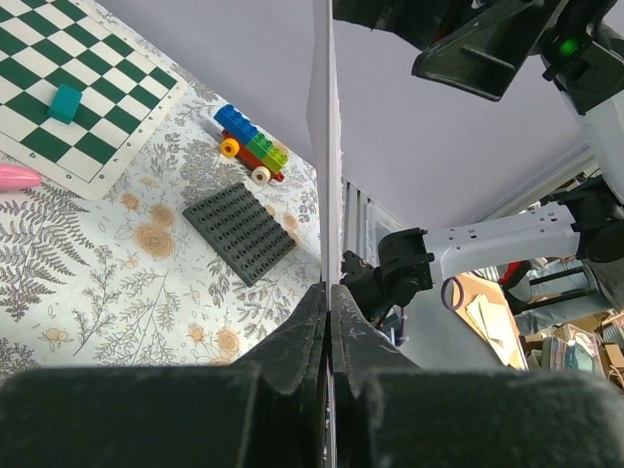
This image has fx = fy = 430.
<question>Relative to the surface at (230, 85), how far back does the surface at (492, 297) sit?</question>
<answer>21.5 cm</answer>
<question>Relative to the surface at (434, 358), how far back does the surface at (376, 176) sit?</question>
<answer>15.9 cm</answer>
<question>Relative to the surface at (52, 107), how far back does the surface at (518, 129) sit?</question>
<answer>30.5 cm</answer>
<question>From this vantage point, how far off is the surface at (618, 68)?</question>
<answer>36.9 cm</answer>
